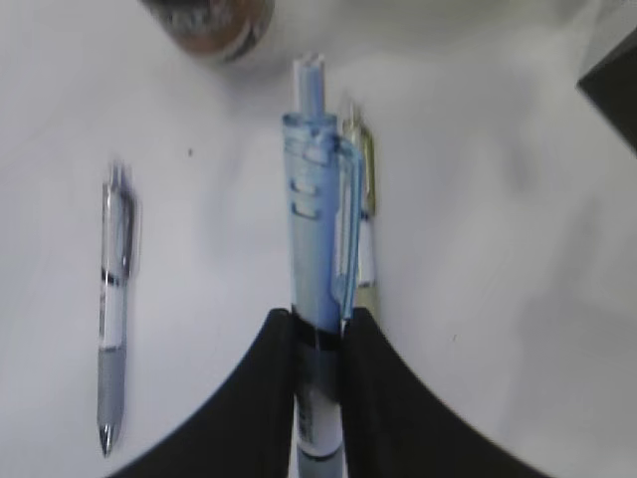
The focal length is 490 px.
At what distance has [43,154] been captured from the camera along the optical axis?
27.5cm

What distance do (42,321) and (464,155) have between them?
0.251m

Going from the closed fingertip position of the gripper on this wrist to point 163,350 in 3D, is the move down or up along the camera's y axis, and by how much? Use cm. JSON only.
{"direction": "down", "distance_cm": 4.7}

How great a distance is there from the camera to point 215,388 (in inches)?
10.63

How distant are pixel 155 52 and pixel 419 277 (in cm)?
19.2

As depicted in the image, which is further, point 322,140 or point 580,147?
point 580,147

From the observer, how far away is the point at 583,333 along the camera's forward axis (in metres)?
0.265

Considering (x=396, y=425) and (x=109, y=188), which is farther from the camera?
(x=109, y=188)

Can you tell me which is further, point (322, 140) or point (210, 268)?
point (210, 268)

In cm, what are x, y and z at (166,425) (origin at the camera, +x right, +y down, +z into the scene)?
(-8.4, 11.3, 27.0)

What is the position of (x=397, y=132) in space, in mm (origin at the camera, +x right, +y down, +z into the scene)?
(42, -48, 268)

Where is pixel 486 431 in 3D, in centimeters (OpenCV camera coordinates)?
(8.9, 11.4, 26.6)

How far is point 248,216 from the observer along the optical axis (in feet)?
0.888

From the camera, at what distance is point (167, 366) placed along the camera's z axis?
0.271 meters

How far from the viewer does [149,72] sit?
10.75 inches

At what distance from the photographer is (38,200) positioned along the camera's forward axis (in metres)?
0.275

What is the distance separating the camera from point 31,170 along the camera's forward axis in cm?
27.6

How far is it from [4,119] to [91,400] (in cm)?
16.5

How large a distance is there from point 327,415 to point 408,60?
0.679 feet

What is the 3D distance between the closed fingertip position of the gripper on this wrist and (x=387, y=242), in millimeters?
153

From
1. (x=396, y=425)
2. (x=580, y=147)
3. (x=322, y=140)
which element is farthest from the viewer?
(x=580, y=147)

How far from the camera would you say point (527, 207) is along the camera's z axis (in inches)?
10.48

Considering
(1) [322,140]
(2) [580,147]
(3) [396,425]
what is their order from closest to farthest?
1. (3) [396,425]
2. (1) [322,140]
3. (2) [580,147]

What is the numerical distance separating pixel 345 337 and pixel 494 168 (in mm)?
194

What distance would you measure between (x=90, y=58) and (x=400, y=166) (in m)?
0.183

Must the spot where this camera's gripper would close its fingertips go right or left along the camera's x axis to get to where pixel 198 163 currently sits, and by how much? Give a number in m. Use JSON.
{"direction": "left", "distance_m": 0.067}

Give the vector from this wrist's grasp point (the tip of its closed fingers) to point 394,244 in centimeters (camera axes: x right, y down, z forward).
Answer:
(4.2, -1.2, 14.7)
